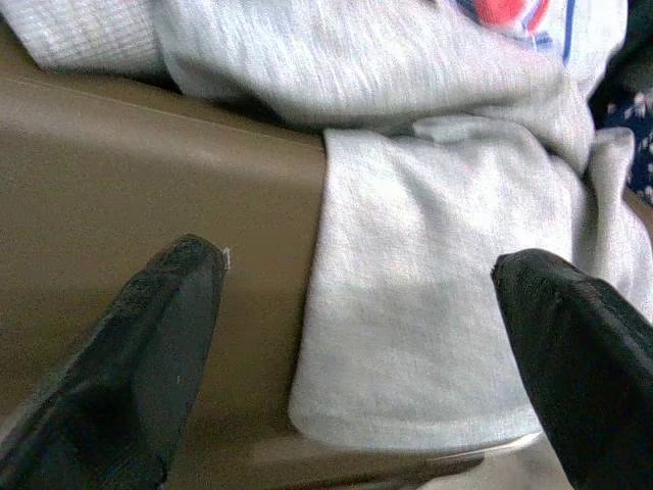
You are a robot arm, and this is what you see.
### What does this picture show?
A close-up view between two dark gripper fingers of pale grey fabric draped over a smooth brown surface.

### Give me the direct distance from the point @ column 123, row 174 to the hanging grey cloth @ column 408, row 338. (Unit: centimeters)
11.0

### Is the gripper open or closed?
It is open.

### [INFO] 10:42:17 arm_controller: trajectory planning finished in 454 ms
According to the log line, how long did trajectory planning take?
454 ms

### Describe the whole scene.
Light grey fabric lies in folds along the top and hangs down over a smooth brown surface. Some white fabric with red and blue markings and a bit of dark patterned material are at the upper right. Two dark gripper fingers reach in from the lower left and lower right.

